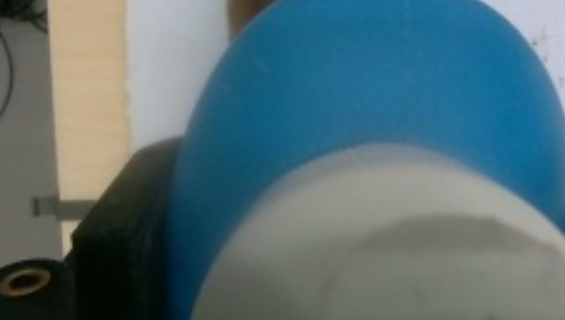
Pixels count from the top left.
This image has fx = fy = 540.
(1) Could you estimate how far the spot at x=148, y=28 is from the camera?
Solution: Around 51.5 centimetres
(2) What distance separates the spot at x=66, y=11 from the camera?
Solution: Around 53.6 centimetres
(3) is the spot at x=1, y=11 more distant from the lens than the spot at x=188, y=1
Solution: Yes
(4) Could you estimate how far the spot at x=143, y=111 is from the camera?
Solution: Around 52.5 centimetres
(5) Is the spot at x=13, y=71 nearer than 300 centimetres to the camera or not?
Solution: Yes
